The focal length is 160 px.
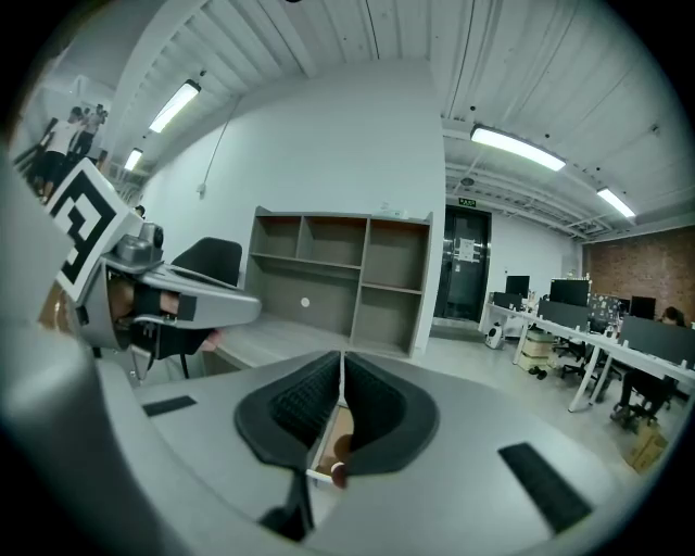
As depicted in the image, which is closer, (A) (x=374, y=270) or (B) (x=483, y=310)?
(A) (x=374, y=270)

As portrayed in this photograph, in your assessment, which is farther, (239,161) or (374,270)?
(239,161)

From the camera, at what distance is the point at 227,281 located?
84.9cm

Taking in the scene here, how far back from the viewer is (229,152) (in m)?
1.059

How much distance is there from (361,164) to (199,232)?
1444 millimetres

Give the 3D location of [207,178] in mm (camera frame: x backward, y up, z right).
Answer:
(-1137, 914, -1299)

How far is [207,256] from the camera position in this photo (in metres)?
0.660

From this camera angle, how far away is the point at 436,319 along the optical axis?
3.025 m

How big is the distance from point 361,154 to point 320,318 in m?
0.917

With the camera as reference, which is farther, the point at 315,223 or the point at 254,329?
the point at 315,223

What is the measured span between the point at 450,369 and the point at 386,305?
5.849 ft

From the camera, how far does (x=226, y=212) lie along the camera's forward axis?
1.032m

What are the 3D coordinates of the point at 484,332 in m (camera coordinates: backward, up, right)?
(-2.563, -1.154, 2.784)

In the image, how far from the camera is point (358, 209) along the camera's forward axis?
0.779 m

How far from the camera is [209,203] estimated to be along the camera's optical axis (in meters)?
1.108

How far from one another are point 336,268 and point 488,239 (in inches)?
145.48

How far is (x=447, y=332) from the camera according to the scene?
275.1 centimetres

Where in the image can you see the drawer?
(331, 427)
